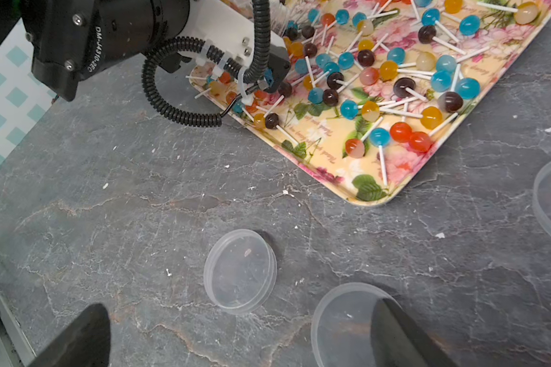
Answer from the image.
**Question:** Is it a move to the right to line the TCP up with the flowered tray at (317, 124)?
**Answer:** Yep

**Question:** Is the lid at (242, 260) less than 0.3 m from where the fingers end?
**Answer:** Yep

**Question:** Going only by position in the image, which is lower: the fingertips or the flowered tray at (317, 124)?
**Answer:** The fingertips

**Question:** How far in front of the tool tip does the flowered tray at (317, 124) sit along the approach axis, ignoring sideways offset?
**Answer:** About 20.6 cm

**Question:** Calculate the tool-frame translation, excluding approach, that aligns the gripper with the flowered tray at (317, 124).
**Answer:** 7.0 cm to the right; 2.8 cm down

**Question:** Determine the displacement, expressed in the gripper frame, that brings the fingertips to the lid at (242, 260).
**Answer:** 0.3 cm to the right; 10.1 cm down; 12.7 cm forward

